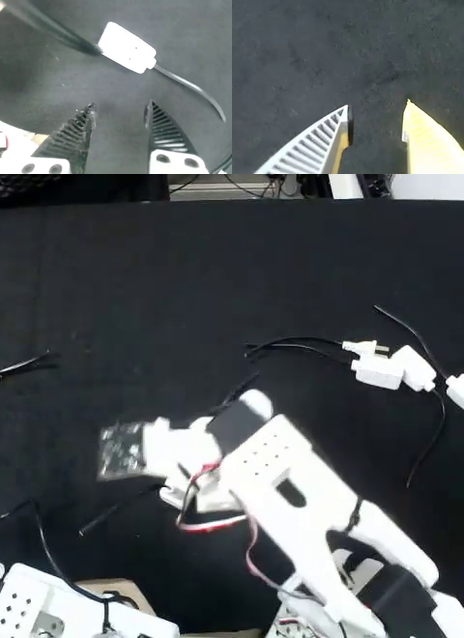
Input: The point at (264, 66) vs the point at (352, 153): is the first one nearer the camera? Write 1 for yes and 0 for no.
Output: 0
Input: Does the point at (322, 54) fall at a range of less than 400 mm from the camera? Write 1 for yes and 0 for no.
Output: 1
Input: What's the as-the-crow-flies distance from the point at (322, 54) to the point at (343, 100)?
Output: ~40 mm
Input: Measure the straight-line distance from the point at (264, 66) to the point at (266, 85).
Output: ~16 mm
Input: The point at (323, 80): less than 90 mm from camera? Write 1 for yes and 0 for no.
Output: 0
